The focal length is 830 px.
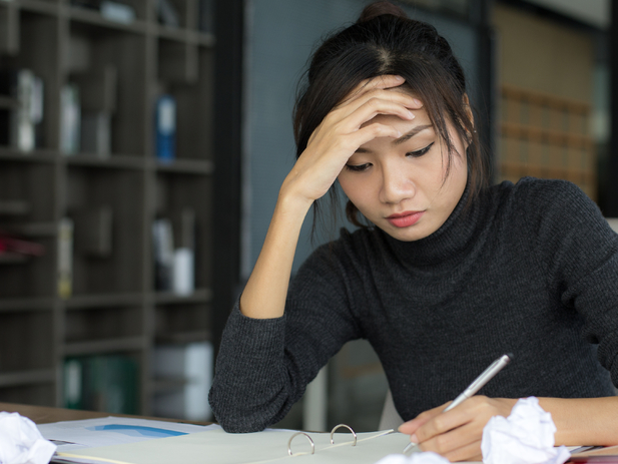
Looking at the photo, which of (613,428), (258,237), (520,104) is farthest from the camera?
(520,104)

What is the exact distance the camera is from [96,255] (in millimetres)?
3620

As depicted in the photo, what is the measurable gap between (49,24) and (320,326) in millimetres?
2506

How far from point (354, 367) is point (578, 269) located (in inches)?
40.8

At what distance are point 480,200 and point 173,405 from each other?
2897 millimetres

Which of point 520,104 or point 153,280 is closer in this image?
point 153,280

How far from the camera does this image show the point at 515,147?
296 inches

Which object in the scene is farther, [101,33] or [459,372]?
[101,33]

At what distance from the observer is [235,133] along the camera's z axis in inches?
70.7

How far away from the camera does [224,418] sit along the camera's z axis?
960 millimetres

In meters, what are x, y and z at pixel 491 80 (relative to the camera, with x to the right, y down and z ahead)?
(0.55, -0.45, 2.49)

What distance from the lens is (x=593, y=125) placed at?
27.9 feet

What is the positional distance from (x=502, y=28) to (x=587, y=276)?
6609 millimetres

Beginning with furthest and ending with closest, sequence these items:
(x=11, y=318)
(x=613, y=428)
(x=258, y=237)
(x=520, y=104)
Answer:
(x=520, y=104), (x=11, y=318), (x=258, y=237), (x=613, y=428)

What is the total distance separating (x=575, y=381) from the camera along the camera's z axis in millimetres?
1178

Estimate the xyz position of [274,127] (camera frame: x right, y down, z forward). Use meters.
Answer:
(-0.08, -0.24, 1.88)

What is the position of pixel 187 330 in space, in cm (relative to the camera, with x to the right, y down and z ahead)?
(-58, 47, 396)

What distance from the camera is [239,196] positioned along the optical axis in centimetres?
180

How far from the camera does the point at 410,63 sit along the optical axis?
1108mm

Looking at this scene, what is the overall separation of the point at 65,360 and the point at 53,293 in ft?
1.08

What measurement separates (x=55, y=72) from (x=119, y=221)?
0.72 m

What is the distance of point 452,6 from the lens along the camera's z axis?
239cm

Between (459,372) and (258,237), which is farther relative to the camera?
(258,237)
